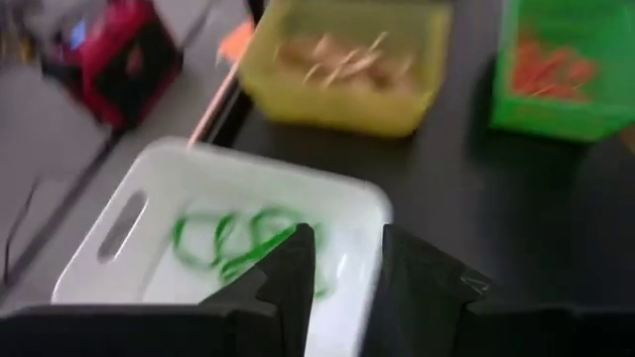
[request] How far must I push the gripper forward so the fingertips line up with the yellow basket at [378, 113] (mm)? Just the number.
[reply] 213
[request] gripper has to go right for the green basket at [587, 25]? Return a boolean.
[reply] true
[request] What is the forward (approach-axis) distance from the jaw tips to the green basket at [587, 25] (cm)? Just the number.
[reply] 27.4
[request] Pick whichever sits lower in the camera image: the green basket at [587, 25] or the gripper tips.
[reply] the gripper tips
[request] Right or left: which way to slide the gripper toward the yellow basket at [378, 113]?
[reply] right
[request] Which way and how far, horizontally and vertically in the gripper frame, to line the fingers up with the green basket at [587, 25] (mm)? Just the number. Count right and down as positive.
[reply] (269, -96)
